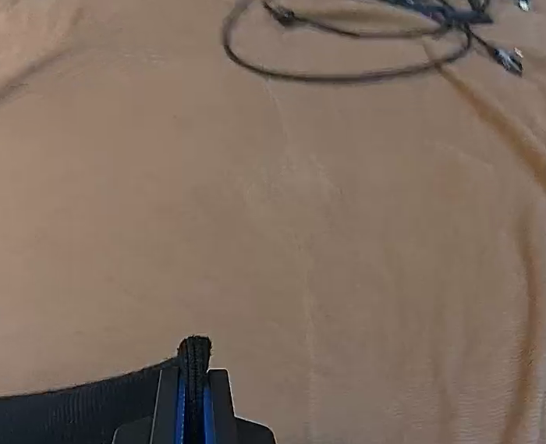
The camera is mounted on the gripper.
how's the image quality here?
it's a bit soft and grainy, without much fine detail.

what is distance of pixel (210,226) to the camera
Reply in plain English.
From where the picture was taken, pixel (210,226) is about 25.1 cm away.

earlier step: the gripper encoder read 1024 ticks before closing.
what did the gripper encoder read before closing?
it read 1024 ticks.

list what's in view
tan cloth, dark cord, gripper tips, black ribbed material

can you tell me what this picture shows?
a gripper holding something black and ribbed over a wrinkled tan cloth, with a dark looped cord lying near the top.

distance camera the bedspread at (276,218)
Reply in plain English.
The distance between the camera and the bedspread at (276,218) comes out to 24.9 cm.

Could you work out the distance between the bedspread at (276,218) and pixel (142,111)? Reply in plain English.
distance from the bedspread at (276,218) to pixel (142,111) is roughly 14.8 cm

